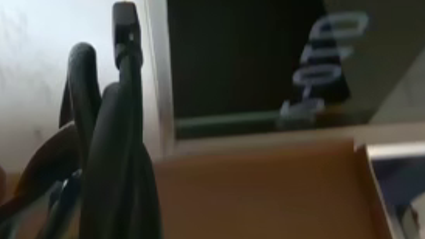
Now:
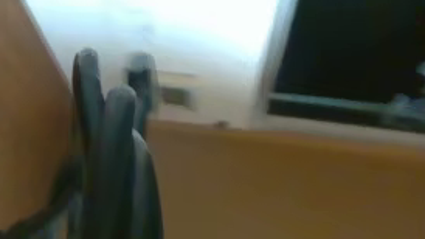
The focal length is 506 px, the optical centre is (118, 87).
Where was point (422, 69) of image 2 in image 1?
[295, 77]
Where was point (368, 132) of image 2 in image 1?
[268, 138]
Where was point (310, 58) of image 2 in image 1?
[199, 86]
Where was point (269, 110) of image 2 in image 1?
[177, 138]
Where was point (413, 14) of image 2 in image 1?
[270, 35]
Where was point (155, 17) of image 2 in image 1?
[51, 79]
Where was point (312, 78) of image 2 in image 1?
[206, 102]
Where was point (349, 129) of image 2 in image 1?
[251, 139]
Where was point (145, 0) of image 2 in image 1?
[37, 67]
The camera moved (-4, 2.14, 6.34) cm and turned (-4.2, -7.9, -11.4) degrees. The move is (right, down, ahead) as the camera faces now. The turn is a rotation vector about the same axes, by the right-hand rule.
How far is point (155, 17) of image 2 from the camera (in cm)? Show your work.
In image 1: (51, 79)
Lens distortion: small
Without the rotation = (51, 79) rotated by (4.2, 7.9, 11.4) degrees = (127, 36)
Shift in x = 127 - 155 = -28 px
Pixels from centre = 127 - 118 = 9 px
Depth = (focal length × move right - pixels from centre × move ahead) / shift = (506 × (-4) - 9 × 6.34) / (-28) = (-2024 - 57.06) / (-28) = -2081.06 / (-28) = 74.3 cm
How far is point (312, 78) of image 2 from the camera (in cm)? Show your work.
In image 1: (206, 102)
Lens distortion: small
Without the rotation = (206, 102) rotated by (4.2, 7.9, 11.4) degrees = (278, 90)
Shift in x = 278 - 312 = -34 px
Pixels from centre = 278 - 118 = 160 px
Depth = (focal length × move right - pixels from centre × move ahead) / shift = (506 × (-4) - 160 × 6.34) / (-34) = (-2024 - 1014.4) / (-34) = -3038.4 / (-34) = 89.4 cm
